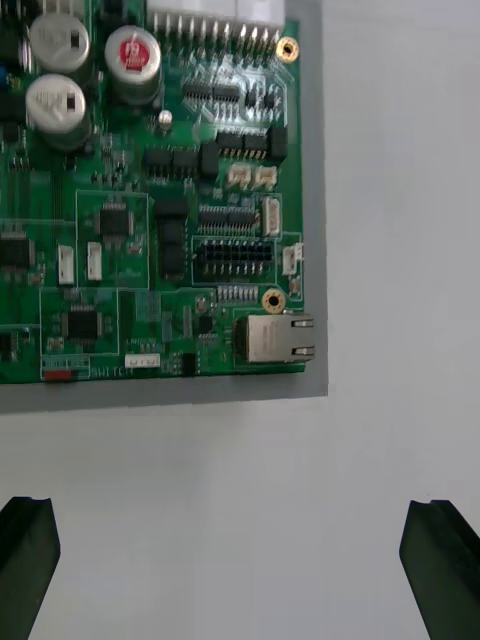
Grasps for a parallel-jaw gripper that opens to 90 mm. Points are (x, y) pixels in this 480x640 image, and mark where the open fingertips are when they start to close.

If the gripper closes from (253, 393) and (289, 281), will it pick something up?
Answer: Yes

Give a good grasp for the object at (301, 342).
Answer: [[271, 284], [274, 390]]

